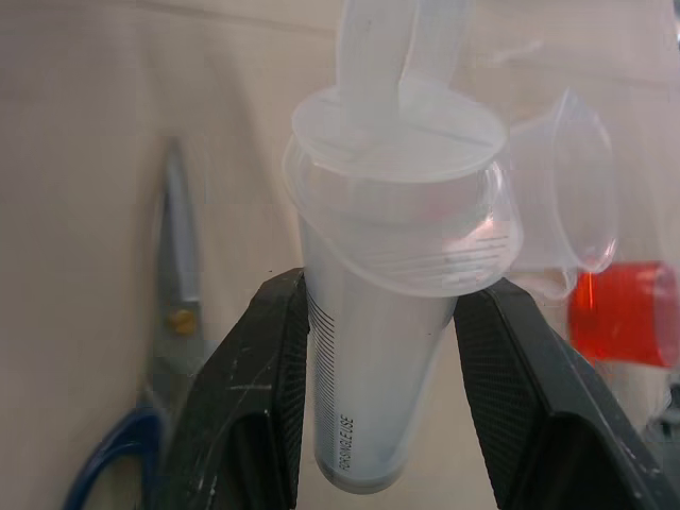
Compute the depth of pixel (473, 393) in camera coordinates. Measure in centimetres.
8.2 centimetres.
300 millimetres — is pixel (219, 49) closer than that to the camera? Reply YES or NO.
YES.
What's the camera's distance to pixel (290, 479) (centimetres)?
6.7 centimetres.
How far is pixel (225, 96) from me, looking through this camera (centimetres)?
16.5 centimetres.
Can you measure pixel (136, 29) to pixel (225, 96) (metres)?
0.037 metres.
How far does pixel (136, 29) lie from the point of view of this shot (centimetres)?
14.6 centimetres.
